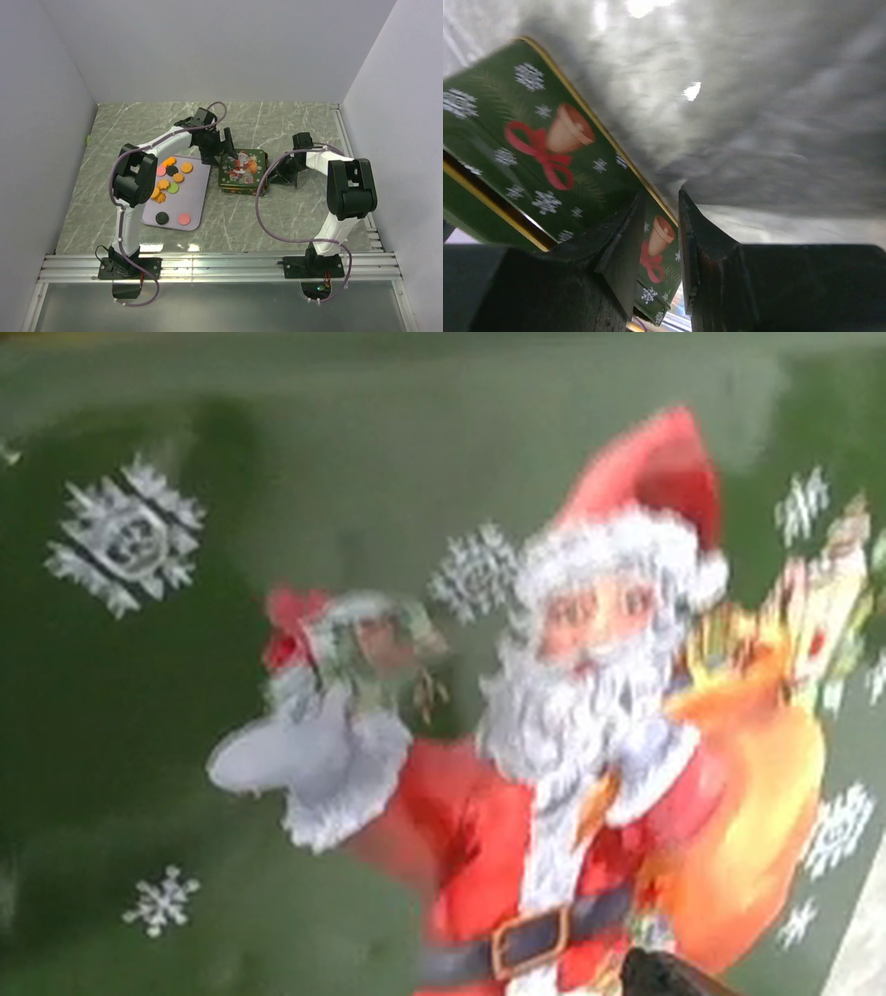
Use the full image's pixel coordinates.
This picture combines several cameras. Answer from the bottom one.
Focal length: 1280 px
Which is at a greater distance from the camera, the spot at column 551, row 532 or the spot at column 503, row 906?
The spot at column 503, row 906 is more distant.
Which is at a greater distance from the camera, the spot at column 782, row 746 or the lid @ column 408, row 780?
The spot at column 782, row 746 is more distant.
Which is at a greater distance from the camera, the spot at column 116, row 369 or the spot at column 662, row 971?
The spot at column 662, row 971 is more distant.
